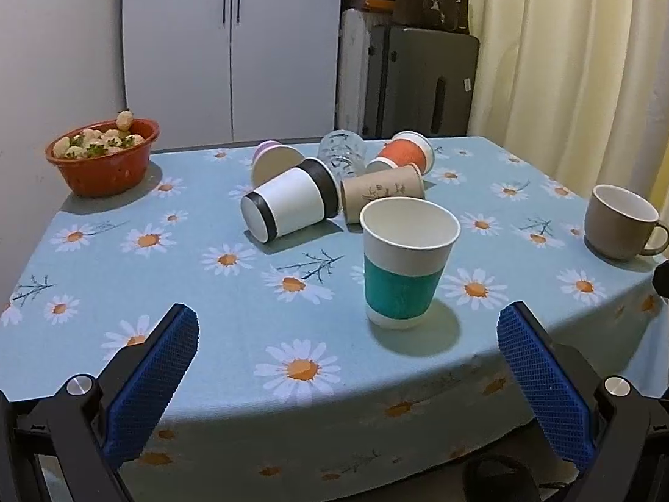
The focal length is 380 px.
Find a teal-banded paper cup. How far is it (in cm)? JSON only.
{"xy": [406, 261], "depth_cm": 25.4}
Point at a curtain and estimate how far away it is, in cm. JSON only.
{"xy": [622, 8], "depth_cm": 73.7}
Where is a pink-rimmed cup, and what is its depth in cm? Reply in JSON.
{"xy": [270, 158], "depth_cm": 44.9}
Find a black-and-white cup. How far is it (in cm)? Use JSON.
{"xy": [291, 200], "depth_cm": 38.4}
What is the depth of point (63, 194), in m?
0.899
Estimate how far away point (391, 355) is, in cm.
27.1
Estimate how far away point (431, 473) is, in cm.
51.7
